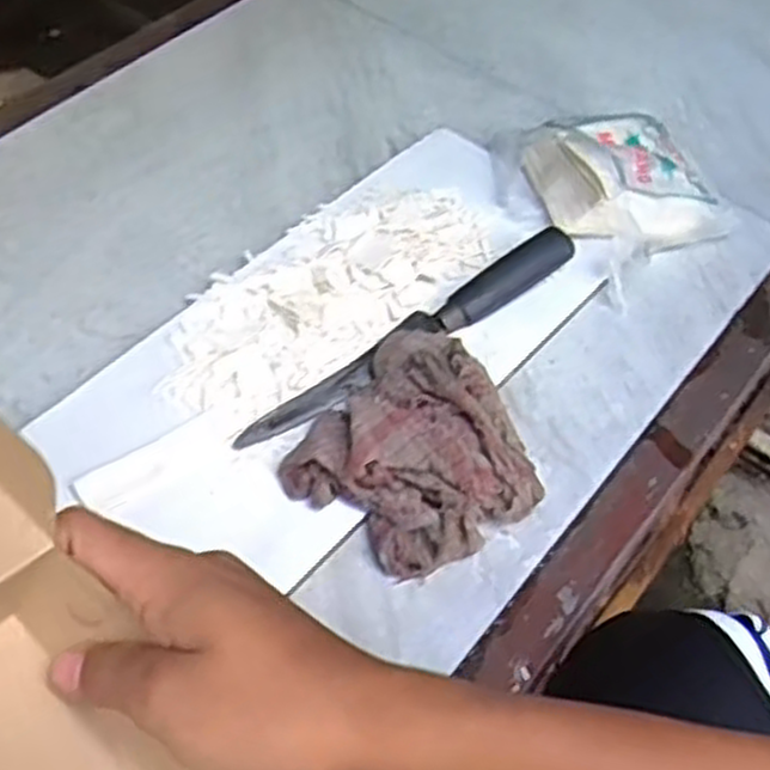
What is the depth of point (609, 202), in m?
0.637
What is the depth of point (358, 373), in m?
0.571
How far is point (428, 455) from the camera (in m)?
0.505
